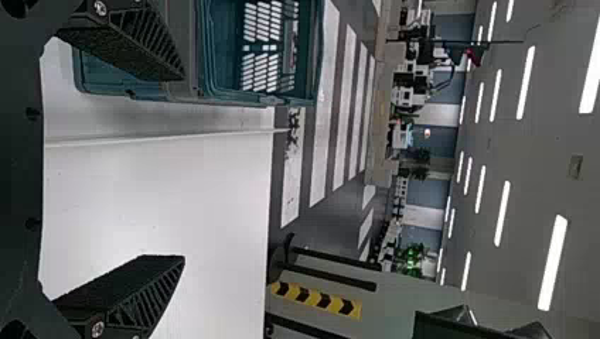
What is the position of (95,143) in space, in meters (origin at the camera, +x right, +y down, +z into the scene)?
(-0.207, -0.025, 0.307)

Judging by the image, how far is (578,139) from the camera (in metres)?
3.371

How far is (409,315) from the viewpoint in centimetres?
243.0

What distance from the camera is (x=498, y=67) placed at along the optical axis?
7.587 m

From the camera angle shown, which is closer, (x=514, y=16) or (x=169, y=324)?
(x=169, y=324)

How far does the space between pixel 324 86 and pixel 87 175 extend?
10.628 ft

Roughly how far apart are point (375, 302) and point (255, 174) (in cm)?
230.8

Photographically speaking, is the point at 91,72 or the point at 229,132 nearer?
the point at 91,72

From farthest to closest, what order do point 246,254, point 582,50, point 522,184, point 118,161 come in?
point 522,184 → point 582,50 → point 246,254 → point 118,161

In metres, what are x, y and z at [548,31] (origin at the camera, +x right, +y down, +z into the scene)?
(3.832, -2.112, 4.695)

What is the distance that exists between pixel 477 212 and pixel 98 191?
9.004 meters

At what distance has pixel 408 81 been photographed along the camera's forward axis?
8.714 metres

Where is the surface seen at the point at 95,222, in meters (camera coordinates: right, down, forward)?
(-0.236, 0.063, 0.350)

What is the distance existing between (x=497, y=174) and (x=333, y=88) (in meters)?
4.837

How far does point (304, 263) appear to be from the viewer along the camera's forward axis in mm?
3275

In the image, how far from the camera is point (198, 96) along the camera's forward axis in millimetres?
266

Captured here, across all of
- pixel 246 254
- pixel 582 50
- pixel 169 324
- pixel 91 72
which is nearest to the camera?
pixel 91 72

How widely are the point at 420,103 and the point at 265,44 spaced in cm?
971.2

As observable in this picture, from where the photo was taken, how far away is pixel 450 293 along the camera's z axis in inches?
109.33

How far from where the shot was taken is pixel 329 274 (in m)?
2.503

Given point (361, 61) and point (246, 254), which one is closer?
point (246, 254)

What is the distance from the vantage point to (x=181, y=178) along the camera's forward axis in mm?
471

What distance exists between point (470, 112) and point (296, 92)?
40.120 ft
